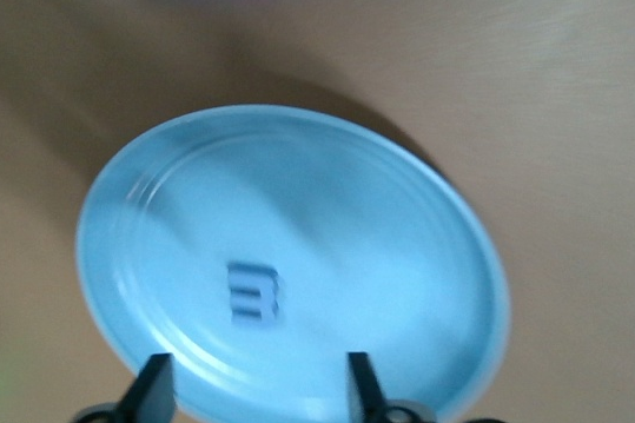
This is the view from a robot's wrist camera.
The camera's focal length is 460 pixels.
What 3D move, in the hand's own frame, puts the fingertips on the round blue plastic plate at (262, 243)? 0.2 centimetres left; 3.5 centimetres up; 5.6 centimetres forward
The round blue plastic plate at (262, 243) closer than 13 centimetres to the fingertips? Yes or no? yes
